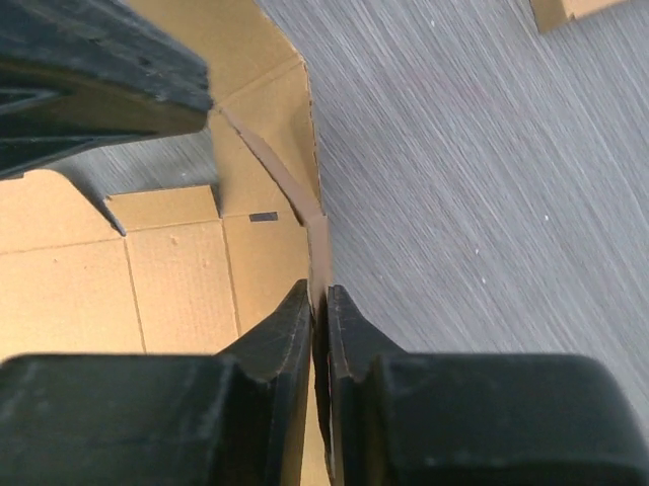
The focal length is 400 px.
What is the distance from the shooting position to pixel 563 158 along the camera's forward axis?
277 mm

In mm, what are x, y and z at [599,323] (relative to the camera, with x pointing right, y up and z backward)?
(207, -61, -297)

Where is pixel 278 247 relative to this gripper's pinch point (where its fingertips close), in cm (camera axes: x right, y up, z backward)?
(-2.8, 1.5, -10.9)

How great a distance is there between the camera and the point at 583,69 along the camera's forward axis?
0.272m

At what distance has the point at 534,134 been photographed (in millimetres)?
272

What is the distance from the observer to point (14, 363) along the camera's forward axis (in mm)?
34

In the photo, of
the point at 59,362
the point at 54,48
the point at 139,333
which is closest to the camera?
the point at 59,362

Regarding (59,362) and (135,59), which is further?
(135,59)

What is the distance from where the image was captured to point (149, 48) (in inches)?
3.45

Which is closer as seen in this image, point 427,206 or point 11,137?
point 11,137

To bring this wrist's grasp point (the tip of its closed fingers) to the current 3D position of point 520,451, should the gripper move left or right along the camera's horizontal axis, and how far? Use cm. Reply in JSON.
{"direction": "right", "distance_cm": 1.8}

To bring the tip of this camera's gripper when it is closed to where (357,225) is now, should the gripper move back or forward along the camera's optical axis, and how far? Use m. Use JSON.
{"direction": "forward", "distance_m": 0.110}

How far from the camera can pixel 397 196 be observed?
0.261 meters

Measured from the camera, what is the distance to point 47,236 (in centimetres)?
23.3

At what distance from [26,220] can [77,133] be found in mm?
183

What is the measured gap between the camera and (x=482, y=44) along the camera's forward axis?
0.850ft

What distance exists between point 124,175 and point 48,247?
6.3 centimetres

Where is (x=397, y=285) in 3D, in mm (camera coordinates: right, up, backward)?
(48, -29, -268)

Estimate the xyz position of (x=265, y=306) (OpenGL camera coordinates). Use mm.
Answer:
(-40, -42, -263)

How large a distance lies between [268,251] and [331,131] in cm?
8.7

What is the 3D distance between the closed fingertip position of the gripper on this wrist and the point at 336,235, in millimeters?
111

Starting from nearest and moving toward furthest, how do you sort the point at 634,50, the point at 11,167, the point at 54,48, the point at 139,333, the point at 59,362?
the point at 59,362 → the point at 54,48 → the point at 11,167 → the point at 139,333 → the point at 634,50

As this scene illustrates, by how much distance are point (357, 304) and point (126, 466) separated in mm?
239

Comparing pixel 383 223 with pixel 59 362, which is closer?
pixel 59 362

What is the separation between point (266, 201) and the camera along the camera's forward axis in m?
0.253

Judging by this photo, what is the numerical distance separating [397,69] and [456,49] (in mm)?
43

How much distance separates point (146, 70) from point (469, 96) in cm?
22.9
